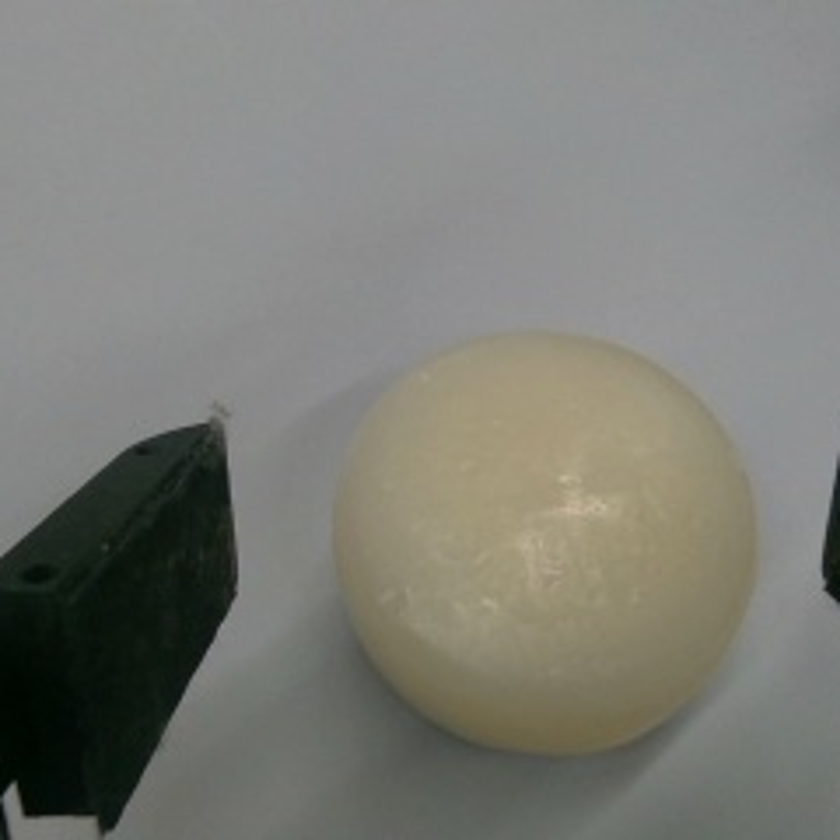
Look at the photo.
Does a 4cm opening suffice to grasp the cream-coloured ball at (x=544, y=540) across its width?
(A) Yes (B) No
B
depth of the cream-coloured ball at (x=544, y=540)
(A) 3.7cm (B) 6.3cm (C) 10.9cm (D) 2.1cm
C
